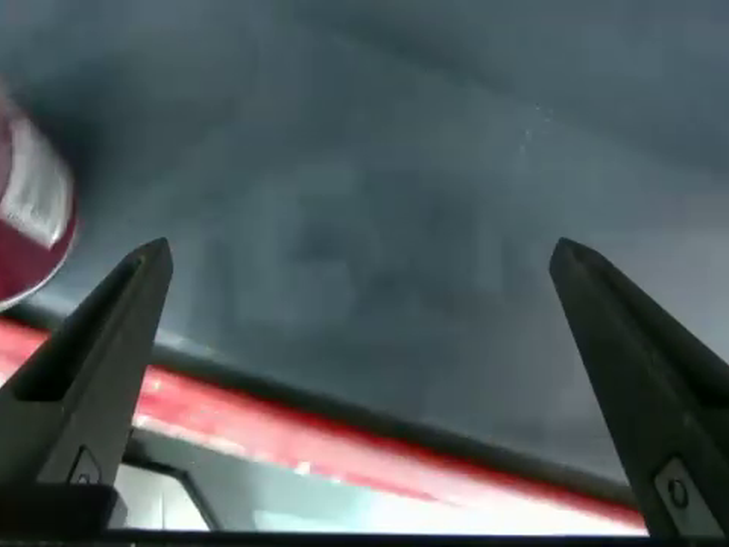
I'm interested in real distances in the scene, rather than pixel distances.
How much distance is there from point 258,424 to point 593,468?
4.79 inches

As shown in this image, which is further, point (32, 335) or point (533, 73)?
point (533, 73)

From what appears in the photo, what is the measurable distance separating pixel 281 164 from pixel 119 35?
0.266 feet

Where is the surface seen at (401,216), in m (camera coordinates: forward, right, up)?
(0.194, 0.014, 0.022)

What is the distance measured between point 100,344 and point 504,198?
165 mm

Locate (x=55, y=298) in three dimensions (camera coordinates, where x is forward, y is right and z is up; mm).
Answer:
(160, -104, -9)

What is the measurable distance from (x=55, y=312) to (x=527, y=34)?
0.22 meters

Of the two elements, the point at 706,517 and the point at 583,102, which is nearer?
the point at 706,517

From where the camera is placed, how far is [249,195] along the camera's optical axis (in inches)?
7.14

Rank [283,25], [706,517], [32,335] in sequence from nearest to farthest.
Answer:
[706,517]
[32,335]
[283,25]

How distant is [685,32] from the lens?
25.1 centimetres

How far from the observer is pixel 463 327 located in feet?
0.62

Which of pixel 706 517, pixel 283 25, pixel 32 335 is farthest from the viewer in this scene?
pixel 283 25

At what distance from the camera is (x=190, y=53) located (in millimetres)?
189

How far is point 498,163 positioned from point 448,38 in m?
0.06

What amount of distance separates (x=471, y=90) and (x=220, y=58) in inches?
4.10

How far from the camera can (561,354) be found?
0.20 meters

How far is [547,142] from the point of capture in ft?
0.72

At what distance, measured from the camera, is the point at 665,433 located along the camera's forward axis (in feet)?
0.28

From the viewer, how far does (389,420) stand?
0.573 feet

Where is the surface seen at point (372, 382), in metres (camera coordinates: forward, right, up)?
(0.175, 0.003, -0.038)

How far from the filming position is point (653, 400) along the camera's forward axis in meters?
0.09

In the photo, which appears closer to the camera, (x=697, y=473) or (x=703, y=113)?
(x=697, y=473)
